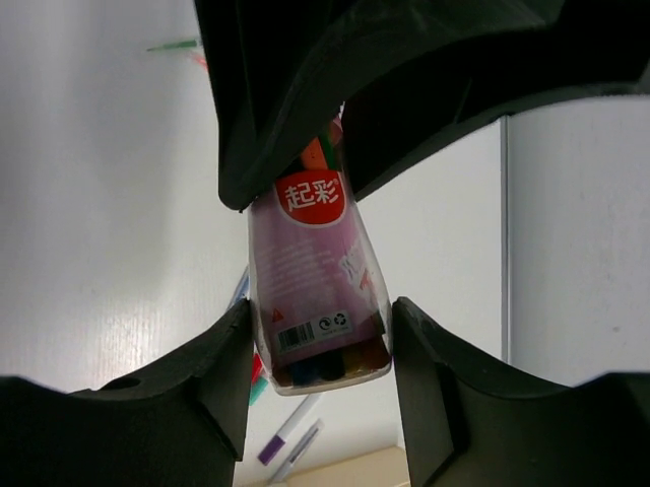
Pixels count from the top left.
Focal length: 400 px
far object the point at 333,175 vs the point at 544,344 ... the point at 544,344
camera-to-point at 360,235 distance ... 0.14 metres
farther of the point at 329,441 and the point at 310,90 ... the point at 329,441
